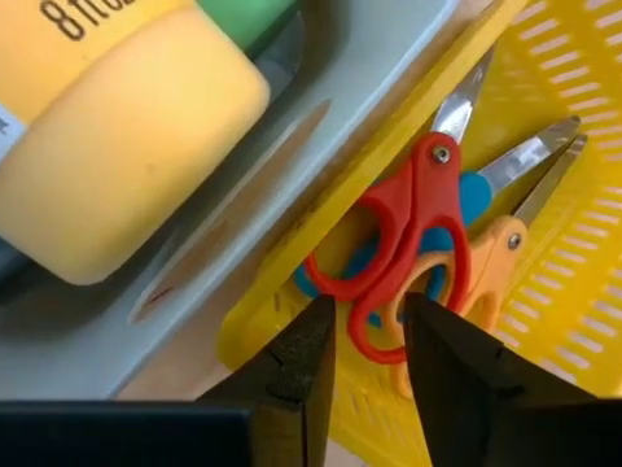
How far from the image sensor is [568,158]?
0.165 meters

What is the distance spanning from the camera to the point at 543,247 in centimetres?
17.4

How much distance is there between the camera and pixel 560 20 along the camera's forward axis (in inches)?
5.46

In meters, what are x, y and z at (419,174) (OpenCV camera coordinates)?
(0.035, -0.019, 0.133)

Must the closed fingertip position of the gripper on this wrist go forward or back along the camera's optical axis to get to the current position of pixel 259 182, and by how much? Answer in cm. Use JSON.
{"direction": "back", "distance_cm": 3.5}

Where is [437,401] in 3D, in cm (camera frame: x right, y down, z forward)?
(2.4, 3.2, 7.9)

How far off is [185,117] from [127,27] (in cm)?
1.3

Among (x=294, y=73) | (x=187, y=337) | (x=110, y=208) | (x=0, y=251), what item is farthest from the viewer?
(x=187, y=337)

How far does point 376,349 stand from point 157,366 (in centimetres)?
7.8

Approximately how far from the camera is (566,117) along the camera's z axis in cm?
16.4

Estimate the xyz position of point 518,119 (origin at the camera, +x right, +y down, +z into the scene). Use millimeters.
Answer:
(84, -46, 165)

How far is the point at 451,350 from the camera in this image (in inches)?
2.84

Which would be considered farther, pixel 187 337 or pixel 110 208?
pixel 187 337

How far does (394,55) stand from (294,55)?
0.068 meters

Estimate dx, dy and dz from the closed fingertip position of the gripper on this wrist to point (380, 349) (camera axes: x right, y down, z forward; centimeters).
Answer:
(0.9, 2.1, 3.7)

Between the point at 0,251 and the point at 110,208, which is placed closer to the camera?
the point at 110,208

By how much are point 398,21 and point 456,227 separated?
78 millimetres

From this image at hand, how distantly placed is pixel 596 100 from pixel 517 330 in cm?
9.3

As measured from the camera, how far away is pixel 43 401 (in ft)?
0.122

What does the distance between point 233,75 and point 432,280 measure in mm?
108

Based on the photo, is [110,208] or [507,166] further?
[507,166]

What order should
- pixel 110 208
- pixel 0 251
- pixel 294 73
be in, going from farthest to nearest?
pixel 294 73 → pixel 0 251 → pixel 110 208

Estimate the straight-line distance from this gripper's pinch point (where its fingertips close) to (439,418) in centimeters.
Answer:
3.6

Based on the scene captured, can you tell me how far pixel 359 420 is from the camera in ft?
0.392

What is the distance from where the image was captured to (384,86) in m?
0.067

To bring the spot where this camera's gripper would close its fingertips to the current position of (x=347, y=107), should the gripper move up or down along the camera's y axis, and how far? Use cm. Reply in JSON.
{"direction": "up", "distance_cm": 4.2}

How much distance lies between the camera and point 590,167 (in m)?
0.174
